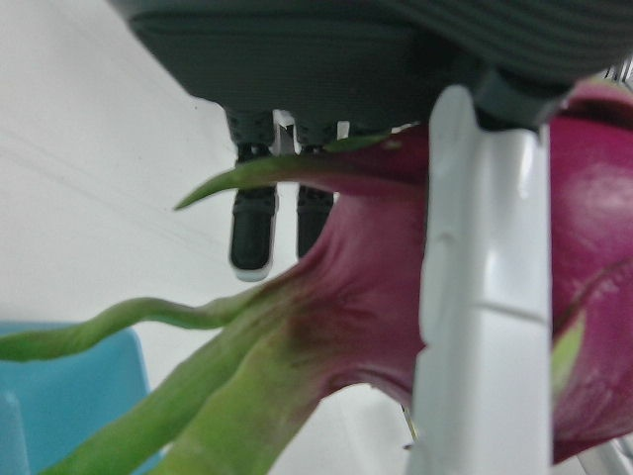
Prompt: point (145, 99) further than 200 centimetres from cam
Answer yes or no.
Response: no

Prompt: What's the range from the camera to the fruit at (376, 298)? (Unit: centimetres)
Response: 10.7 centimetres

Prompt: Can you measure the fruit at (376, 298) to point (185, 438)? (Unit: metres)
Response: 0.056 metres

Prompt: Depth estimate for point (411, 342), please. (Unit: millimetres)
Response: 104 millimetres

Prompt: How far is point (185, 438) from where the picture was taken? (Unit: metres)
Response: 0.107 metres

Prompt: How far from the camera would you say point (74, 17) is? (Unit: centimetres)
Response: 59.9 centimetres

